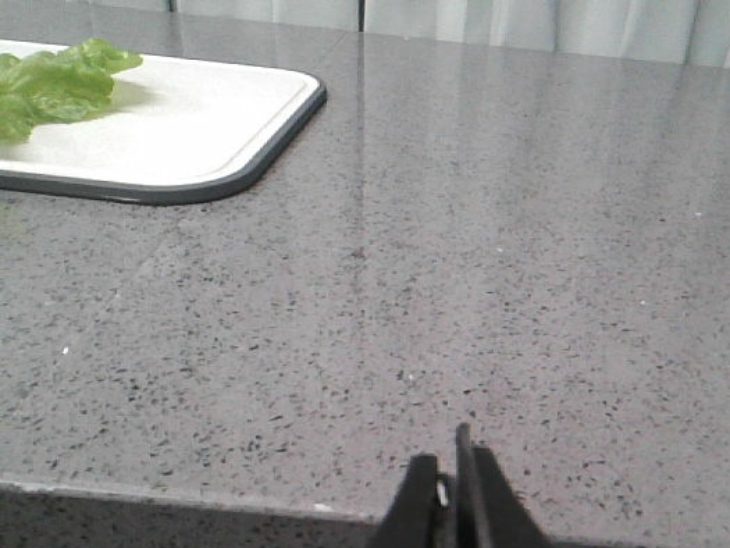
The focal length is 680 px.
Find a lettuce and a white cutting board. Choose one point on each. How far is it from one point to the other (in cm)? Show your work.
Lettuce: pixel (63, 86), depth ≈ 40.1 cm
White cutting board: pixel (187, 124), depth ≈ 40.8 cm
Difference across the image ≈ 7.1 cm
Depth difference = 40.8 - 40.1 = 0.7 cm
Straight-line distance = √(difference across the image² + depth difference²) = √(7.1² + 0.7²) = 7.1 cm
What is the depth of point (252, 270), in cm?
28.3
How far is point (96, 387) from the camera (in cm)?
21.5
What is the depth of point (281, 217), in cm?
32.7
